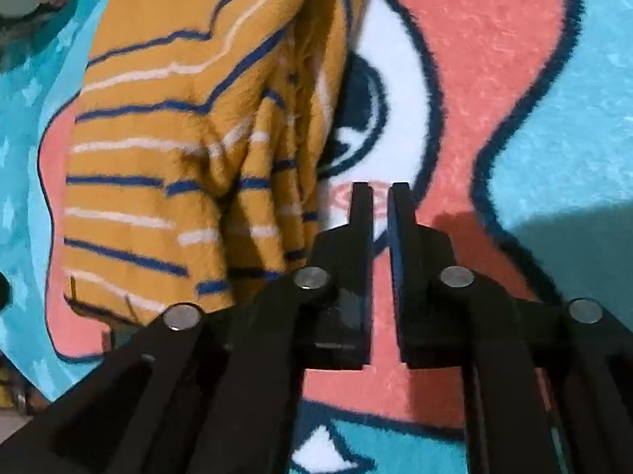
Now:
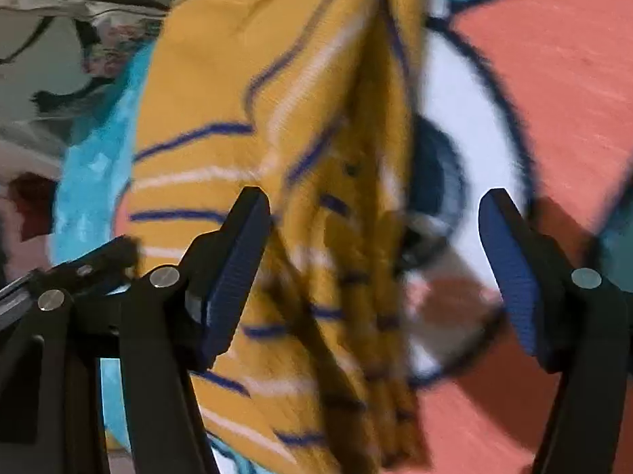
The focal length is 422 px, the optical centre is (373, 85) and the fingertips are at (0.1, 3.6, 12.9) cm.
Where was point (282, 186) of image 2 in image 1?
[232, 76]
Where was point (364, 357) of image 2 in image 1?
[286, 234]
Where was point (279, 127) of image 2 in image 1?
[235, 33]
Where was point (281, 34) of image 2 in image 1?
out of view
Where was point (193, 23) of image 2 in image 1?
out of view
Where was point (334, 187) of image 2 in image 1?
[277, 85]
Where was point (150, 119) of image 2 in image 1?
[110, 31]
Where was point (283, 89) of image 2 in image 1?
[243, 7]
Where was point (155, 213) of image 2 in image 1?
[105, 111]
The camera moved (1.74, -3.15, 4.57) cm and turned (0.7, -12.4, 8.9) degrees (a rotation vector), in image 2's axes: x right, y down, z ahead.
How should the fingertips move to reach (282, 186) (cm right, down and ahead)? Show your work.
In image 1: (232, 76)
Lens distortion: small
With the camera's turn undone = (232, 76) rotated by (-0.7, 12.4, -8.9) degrees = (328, 95)
Parallax in y = 95 − 186 = -91 px
Pixels from centre = 95 − 85 = 10 px
Depth = (focal length × move down − pixels from centre × move ahead) / parallax = (422 × (-3.15) − 10 × 4.57) / (-91) = (-1329.3 − 45.7) / (-91) = -1375 / (-91) = 15.1 cm
Right of the camera ≈ -3.4 cm
Down from the camera ≈ 3.8 cm
Offset = (right, down, depth) − fingertips = (-3.4, 3.8, 15.1) − (0.1, 3.6, 12.9) = (-3.5, 0.2, 2.2) cm
Would closing now pinch that exact spot? no
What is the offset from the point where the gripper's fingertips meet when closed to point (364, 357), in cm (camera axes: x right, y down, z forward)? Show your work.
In image 1: (286, 234)
Lens distortion: too large to triangulate
Depth by eye ≈ 14.2 cm
Right of the camera ≈ -0.4 cm
Down from the camera ≈ 10.8 cm
Offset = (right, down, depth) − fingertips = (-0.4, 10.8, 14.2) − (0.1, 3.6, 12.9) = (-0.5, 7.2, 1.3) cm
Would closing now pinch that exact spot? no
